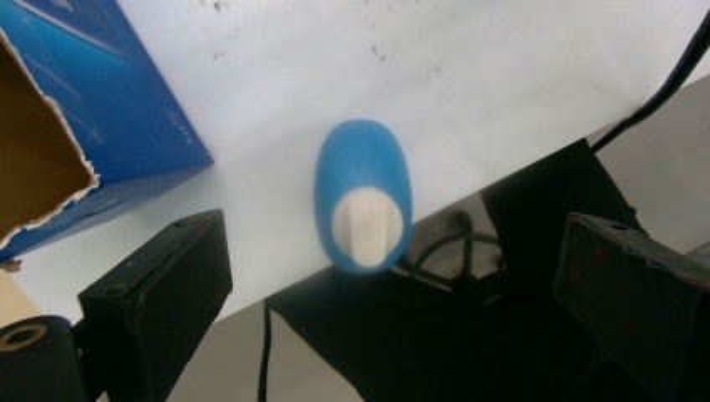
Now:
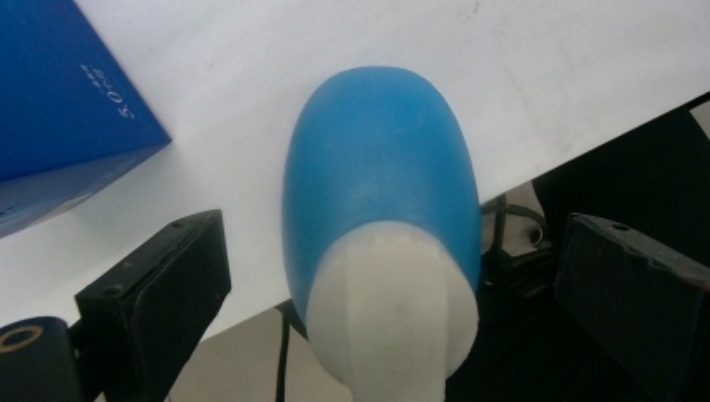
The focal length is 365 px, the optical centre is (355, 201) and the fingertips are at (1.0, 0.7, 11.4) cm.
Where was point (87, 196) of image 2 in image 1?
[149, 201]
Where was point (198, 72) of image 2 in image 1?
[236, 116]
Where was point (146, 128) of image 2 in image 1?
[199, 152]
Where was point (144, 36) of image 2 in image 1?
[202, 91]
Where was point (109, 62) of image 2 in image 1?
[177, 107]
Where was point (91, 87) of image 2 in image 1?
[169, 124]
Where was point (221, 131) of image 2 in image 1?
[251, 156]
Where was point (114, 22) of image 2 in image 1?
[180, 81]
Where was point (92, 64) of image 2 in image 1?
[171, 109]
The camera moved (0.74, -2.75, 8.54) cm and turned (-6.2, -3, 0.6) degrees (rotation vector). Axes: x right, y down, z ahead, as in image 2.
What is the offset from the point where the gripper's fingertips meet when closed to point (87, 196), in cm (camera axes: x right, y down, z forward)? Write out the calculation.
Match in image 1: (149, 201)
Lens distortion: small
Corrected for the turn = (149, 201) rotated by (6.2, 3, -0.6) degrees = (172, 164)
Shift in x = 172 - 87 = 85 px
Pixels from centre = 172 - 355 = -183 px
Depth = (focal length * move right - pixels from centre * move ahead) / shift = (365 * 0.74 - (-183) * 8.54) / 85 = (270.1 - (-1562.82)) / 85 = 1832.92 / 85 = 21.6 cm
Right of the camera = (x - centre x) * depth / focal length = (87 - 355) * 21.6 / 365 = -15.9 cm
Down from the camera = (y - centre y) * depth / focal length = (196 - 201) * 21.6 / 365 = -0.3 cm
Offset = (right, down, depth) - fingertips = (-15.9, -0.3, 21.6) - (1.0, 0.7, 11.4) = (-16.9, -1.0, 10.2) cm
If I closed now, would that point be between the fingertips? no
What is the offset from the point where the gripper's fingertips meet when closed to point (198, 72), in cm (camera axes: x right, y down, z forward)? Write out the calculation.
Match in image 1: (236, 116)
Lens distortion: small
Corrected for the turn = (236, 116) rotated by (6.2, 3, -0.6) degrees = (252, 76)
Shift in x = 252 - 198 = 54 px
Pixels from centre = 252 - 355 = -103 px
Depth = (focal length * move right - pixels from centre * move ahead) / shift = (365 * 0.74 - (-103) * 8.54) / 54 = (270.1 - (-879.62)) / 54 = 1149.72 / 54 = 21.3 cm
Right of the camera = (x - centre x) * depth / focal length = (198 - 355) * 21.3 / 365 = -9.2 cm
Down from the camera = (y - centre y) * depth / focal length = (72 - 201) * 21.3 / 365 = -7.5 cm
Offset = (right, down, depth) - fingertips = (-9.2, -7.5, 21.3) - (1.0, 0.7, 11.4) = (-10.2, -8.2, 9.9) cm
If I closed now, would that point be between the fingertips? no
